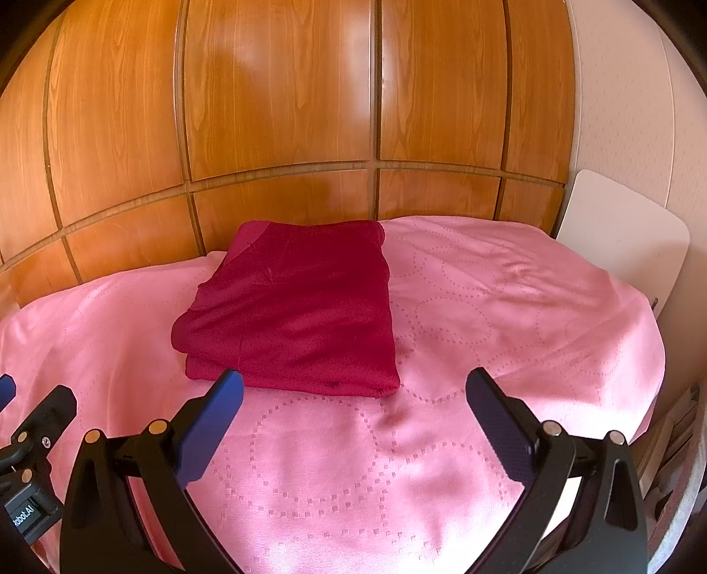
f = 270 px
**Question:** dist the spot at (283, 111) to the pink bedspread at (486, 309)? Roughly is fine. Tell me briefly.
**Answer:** About 514 mm.

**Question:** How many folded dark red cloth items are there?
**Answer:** Just one

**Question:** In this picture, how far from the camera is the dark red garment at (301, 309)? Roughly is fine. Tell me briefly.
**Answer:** I'd estimate 276 mm.

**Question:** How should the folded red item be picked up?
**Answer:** Grip all its layers together at one edge and lift slowly so it stays folded.

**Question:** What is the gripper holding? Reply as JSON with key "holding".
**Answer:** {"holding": null}

